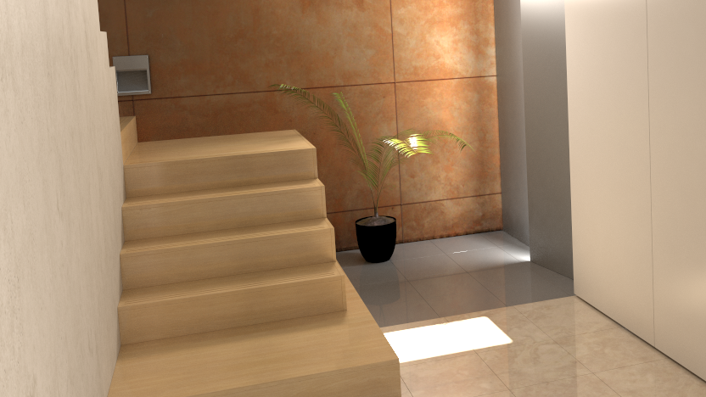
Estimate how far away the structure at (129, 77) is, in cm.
503.9
